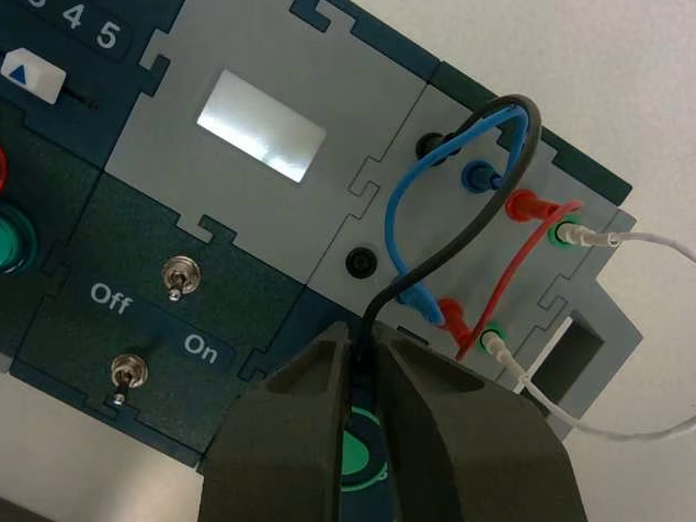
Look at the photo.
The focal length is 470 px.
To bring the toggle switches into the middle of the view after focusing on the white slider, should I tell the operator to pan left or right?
right
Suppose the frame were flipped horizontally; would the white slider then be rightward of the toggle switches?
yes
